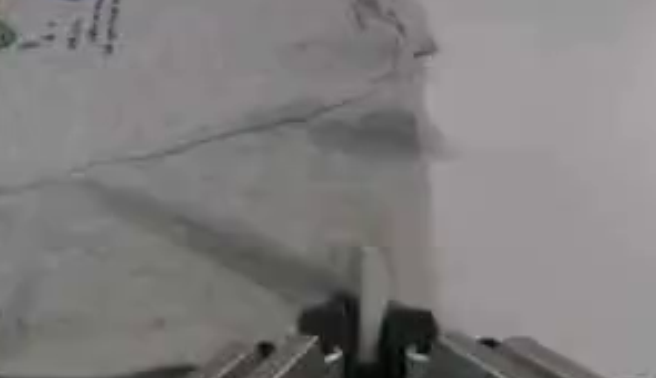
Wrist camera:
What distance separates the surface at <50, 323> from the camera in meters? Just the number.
0.231
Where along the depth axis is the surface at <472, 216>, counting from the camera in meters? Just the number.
0.281
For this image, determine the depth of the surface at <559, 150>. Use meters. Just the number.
0.322
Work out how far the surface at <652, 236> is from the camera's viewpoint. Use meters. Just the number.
0.270
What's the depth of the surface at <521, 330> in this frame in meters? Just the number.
0.231
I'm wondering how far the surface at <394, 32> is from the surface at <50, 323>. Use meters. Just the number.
0.256
